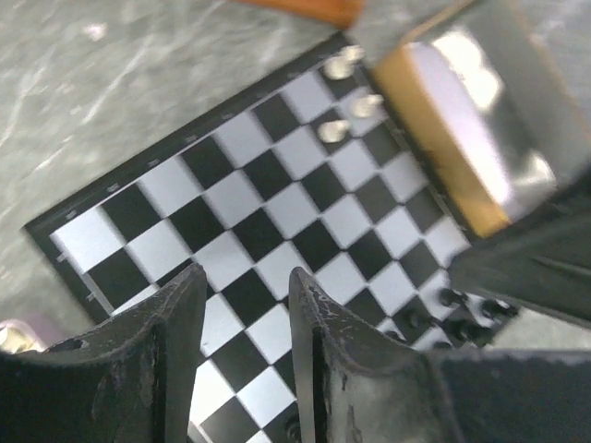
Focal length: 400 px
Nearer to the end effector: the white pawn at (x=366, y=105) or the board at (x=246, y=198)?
the board
